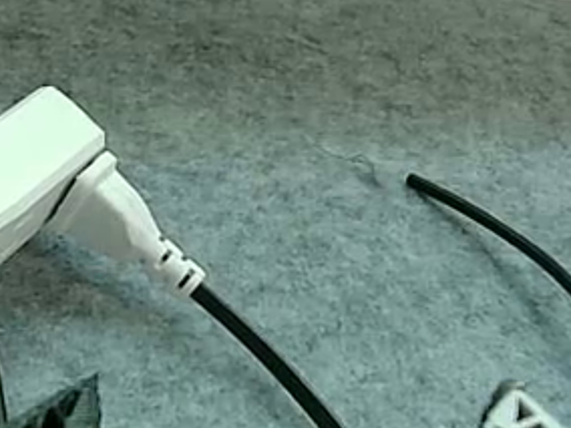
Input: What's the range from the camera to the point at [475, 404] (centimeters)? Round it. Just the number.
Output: 24
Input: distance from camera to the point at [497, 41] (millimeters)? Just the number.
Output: 412
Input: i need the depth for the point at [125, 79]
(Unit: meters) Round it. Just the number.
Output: 0.30
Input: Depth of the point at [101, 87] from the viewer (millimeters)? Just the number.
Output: 289
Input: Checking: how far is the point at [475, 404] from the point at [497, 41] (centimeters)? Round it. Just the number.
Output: 21
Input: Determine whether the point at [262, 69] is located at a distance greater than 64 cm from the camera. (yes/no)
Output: no
